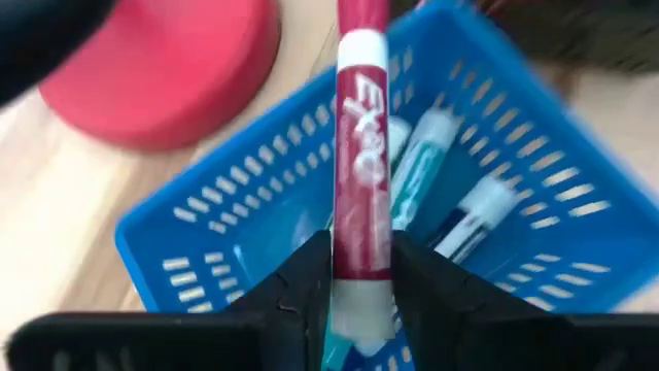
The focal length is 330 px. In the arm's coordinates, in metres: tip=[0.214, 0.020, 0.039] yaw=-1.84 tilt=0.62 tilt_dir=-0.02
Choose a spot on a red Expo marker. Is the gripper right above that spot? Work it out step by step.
Red Expo marker: pixel (359, 176)
Spot straight below the gripper: (362, 247)
Offset right in the image ~ 0.001 m
Offset up in the image ~ 0.019 m
Image right, in the arm's axes = (cos(yaw), sin(yaw)) = (cos(-1.84), sin(-1.84)) = (-0.266, -0.964)
Image up, in the arm's axes = (-sin(yaw), cos(yaw)) = (0.964, -0.266)
Move = offset right * image right + offset up * image up = 0.001 * (-0.266, -0.964) + 0.019 * (0.964, -0.266) = (0.018, -0.006) m
Goal = tip + move = (0.214, 0.020) + (0.018, -0.006) = (0.232, 0.014) m
Length of the move = sqrt(0.018**2 + (-0.006)**2) = 0.019 m
Lined up (within 0.02 m)? 0.019 < 0.02, so yes
